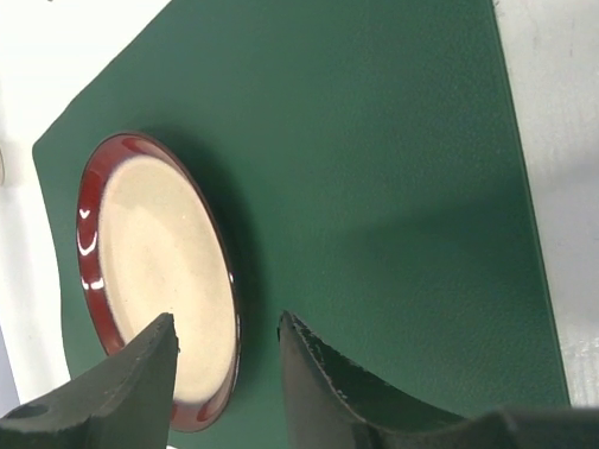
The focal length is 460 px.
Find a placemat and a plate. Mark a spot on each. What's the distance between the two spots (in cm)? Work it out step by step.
Placemat: at (335, 109), depth ~ 19.5 cm
Plate: at (153, 258), depth ~ 31.8 cm
Offset across the image ~ 11.5 cm
Depth offset = 31.8 - 19.5 = 12.3 cm
Straight-line distance = sqrt(offset across the image**2 + depth offset**2) = sqrt(11.5**2 + 12.3**2) = 16.8 cm
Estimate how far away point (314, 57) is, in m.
0.198
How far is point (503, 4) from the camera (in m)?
0.141
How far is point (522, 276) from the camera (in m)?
0.153
